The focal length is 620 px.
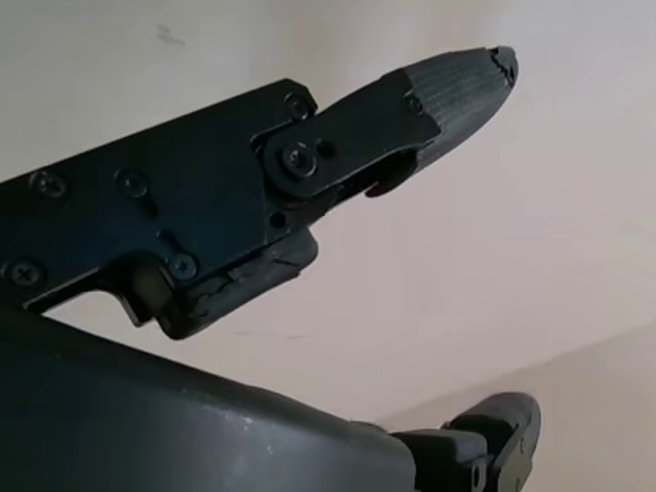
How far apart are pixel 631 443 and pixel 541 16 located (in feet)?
1.905

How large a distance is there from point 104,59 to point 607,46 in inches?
12.76

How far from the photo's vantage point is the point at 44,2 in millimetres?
296

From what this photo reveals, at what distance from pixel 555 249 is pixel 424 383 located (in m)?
0.216

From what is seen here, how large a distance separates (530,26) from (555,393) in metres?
0.517

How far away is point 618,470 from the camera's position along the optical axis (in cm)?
72.6

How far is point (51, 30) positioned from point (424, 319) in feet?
1.326

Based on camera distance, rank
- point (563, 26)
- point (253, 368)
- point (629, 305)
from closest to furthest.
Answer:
point (563, 26) → point (253, 368) → point (629, 305)

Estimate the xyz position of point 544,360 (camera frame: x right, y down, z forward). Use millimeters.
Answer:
(270, 142, 748)

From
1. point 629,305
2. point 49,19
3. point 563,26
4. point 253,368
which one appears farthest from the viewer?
point 629,305

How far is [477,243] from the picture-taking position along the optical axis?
21.13 inches

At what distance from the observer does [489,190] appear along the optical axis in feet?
1.615

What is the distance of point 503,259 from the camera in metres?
0.566

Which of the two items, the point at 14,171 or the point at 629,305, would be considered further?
the point at 629,305

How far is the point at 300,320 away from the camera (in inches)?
20.92

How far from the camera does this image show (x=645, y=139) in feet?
1.670

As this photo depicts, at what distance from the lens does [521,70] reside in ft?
1.368

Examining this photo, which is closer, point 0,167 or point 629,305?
point 0,167

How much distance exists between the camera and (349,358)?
60.0 centimetres

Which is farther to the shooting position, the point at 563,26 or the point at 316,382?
the point at 316,382

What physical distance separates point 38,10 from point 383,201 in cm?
25.1

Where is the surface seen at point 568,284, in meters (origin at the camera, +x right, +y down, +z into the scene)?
(0.253, 0.041, 0.638)

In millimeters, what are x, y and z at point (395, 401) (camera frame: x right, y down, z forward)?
(77, 178, 696)
